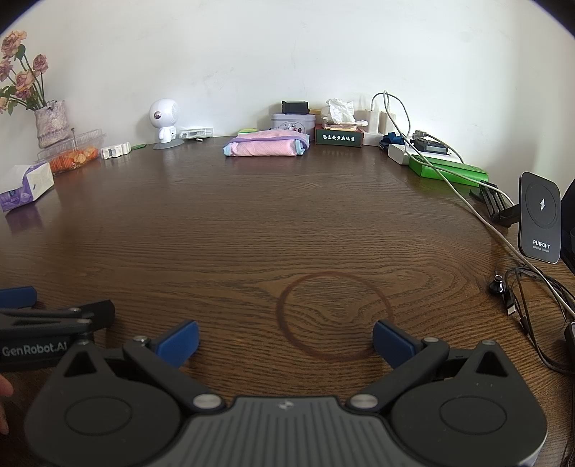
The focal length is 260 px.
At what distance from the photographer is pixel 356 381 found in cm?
13.1

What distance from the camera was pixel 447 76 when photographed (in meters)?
0.479

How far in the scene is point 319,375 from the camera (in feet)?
0.443

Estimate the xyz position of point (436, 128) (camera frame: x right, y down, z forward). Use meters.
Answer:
(0.405, -0.356, 0.576)

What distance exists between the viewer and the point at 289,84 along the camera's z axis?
1.866ft

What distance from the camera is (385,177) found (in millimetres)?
385

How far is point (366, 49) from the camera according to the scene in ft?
1.590

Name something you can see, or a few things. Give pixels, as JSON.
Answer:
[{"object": "faint ring stain", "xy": [334, 316]}]

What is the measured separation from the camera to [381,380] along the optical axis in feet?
0.211

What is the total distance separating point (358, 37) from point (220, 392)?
2.410 feet

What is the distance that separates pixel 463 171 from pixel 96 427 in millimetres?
537

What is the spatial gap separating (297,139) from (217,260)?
13.40 inches

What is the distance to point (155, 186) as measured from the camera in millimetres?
365

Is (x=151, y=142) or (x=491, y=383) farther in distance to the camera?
(x=151, y=142)

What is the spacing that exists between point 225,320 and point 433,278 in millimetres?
164

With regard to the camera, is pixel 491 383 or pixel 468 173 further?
pixel 468 173

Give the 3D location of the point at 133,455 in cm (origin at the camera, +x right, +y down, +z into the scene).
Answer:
(-2.9, 3.7, 3.4)
